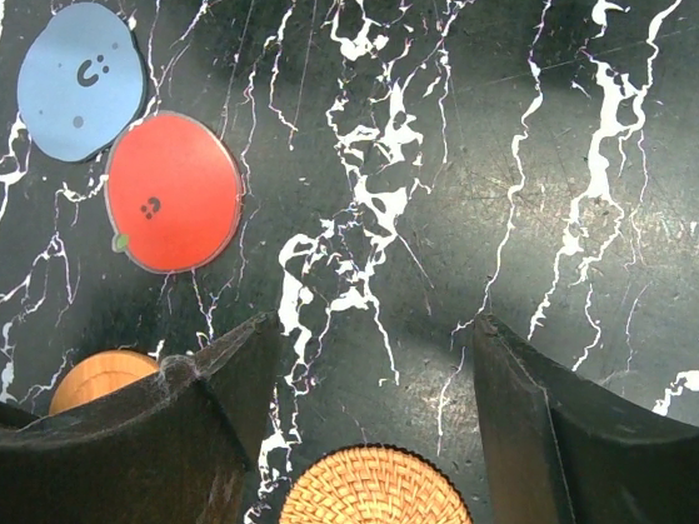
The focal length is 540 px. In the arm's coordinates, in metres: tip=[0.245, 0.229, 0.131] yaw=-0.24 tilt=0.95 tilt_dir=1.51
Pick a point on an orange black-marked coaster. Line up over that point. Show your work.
Orange black-marked coaster: pixel (370, 503)
Spot straight below the gripper: (439, 310)
Gap right in the picture ≈ -0.034 m
Gap up in the picture ≈ -0.094 m
Picture right, in the arm's axes = (cos(yaw), sin(yaw)) = (cos(-0.24), sin(-0.24)) = (0.971, -0.238)
Picture up, in the arm's axes = (-sin(yaw), cos(yaw)) = (0.238, 0.971)
Move = gap right × picture right + gap up × picture up = -0.034 × (0.971, -0.238) + (-0.094) × (0.238, 0.971) = (-0.055, -0.083) m
Target = tip + move = (0.245, 0.229) + (-0.055, -0.083) = (0.190, 0.146) m
Length of the move = √((-0.055)² + (-0.083)²) = 0.100 m
Lined up to begin with (within 0.02 m)? 0.100 ≥ 0.02, so no
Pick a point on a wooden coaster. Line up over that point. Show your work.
Wooden coaster: pixel (113, 368)
Spot straight below the gripper: (439, 310)
Gap right in the picture ≈ -0.180 m
Gap up in the picture ≈ -0.032 m
Picture right, in the arm's axes = (cos(yaw), sin(yaw)) = (cos(-0.24), sin(-0.24)) = (0.971, -0.238)
Picture up, in the arm's axes = (-sin(yaw), cos(yaw)) = (0.238, 0.971)
Move = gap right × picture right + gap up × picture up = -0.180 × (0.971, -0.238) + (-0.032) × (0.238, 0.971) = (-0.182, 0.012) m
Target = tip + move = (0.245, 0.229) + (-0.182, 0.012) = (0.063, 0.241) m
Length of the move = √((-0.182)² + 0.012²) = 0.182 m
Lined up to begin with (within 0.02 m)? 0.182 ≥ 0.02, so no
